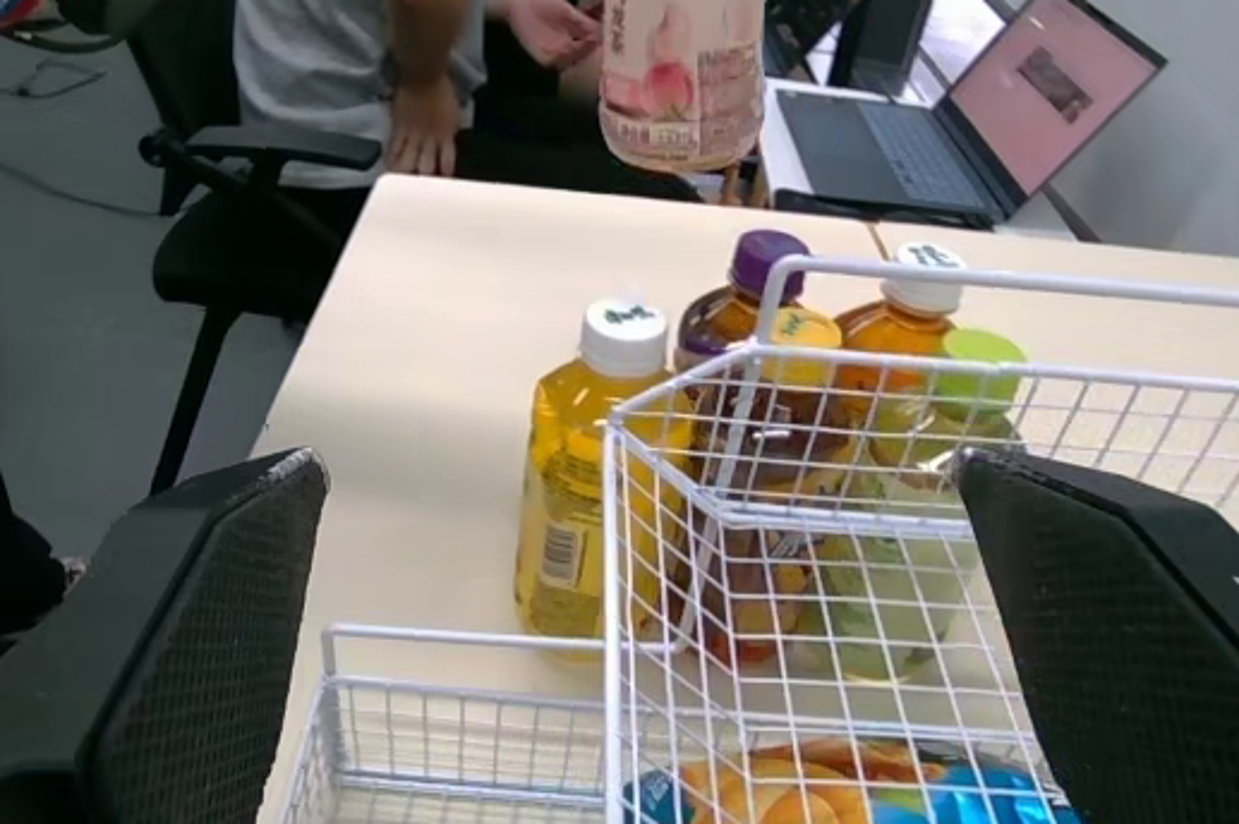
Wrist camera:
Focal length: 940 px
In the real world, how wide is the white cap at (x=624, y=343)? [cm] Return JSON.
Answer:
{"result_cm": 3.1}
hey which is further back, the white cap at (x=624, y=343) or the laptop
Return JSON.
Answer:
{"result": "laptop"}
